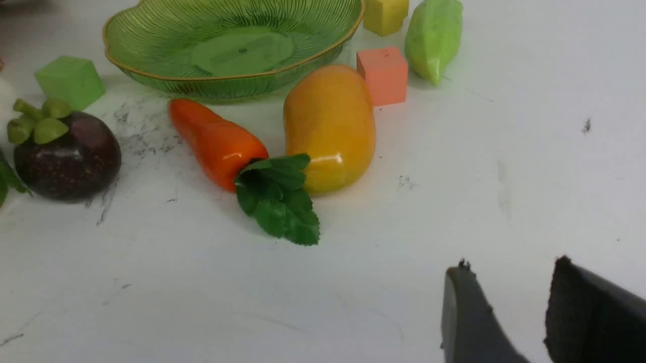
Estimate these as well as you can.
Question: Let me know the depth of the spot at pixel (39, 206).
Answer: 12.8 inches

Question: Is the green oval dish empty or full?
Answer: Empty

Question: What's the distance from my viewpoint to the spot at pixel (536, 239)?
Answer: 10.9 inches

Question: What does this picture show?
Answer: A scuffed white surface holds a green dish, toy-like fruit and vegetables including a carrot and a mangosteen, and some small colored blocks, with dark gripper fingers at the lower right.

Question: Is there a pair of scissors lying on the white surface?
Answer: No

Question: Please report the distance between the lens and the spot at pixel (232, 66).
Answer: 17.9 inches

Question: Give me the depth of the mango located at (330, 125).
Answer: 11.4 inches

